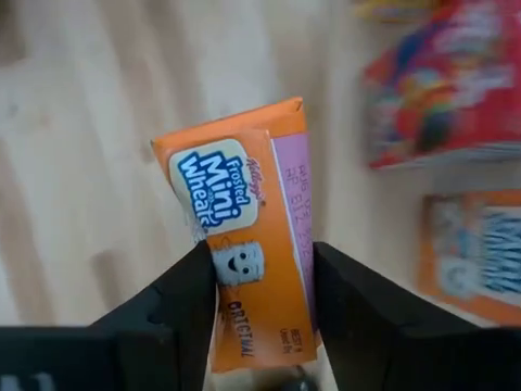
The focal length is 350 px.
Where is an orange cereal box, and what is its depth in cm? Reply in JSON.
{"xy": [236, 159], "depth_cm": 8.4}
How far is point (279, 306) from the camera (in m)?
0.092
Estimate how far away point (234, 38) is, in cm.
39.4
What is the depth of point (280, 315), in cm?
9.2
